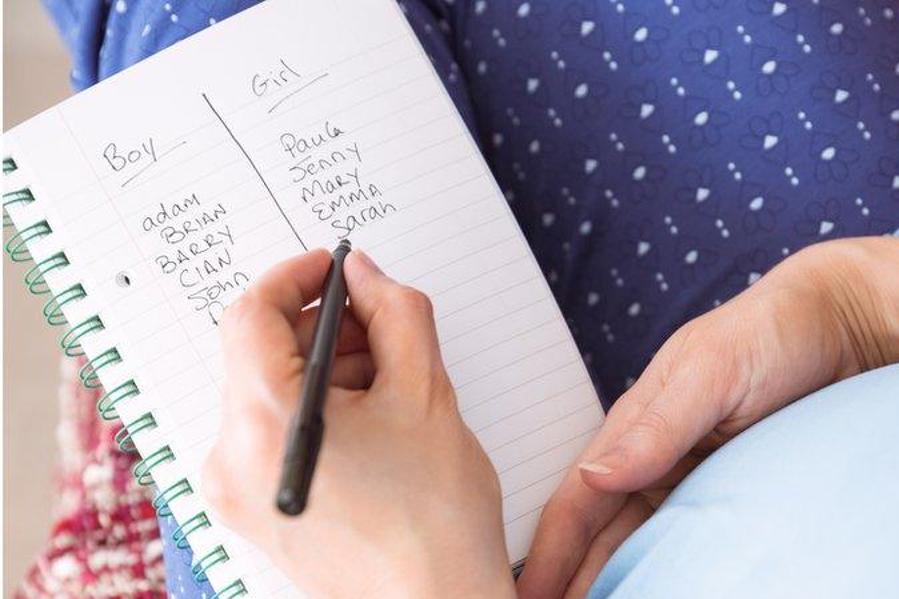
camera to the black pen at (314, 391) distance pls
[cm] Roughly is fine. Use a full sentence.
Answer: In camera coordinates, the black pen at (314, 391) has a depth of 48 cm.
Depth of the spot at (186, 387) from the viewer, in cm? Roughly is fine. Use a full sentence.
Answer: The range from the camera to the spot at (186, 387) is 60 cm.
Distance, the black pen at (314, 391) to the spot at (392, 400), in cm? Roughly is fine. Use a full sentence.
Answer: In the real scene, the black pen at (314, 391) and the spot at (392, 400) are separated by 6 cm, point to point.
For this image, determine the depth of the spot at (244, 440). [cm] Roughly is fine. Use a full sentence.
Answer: Relative to the camera, the spot at (244, 440) sits at a depth of 50 cm.
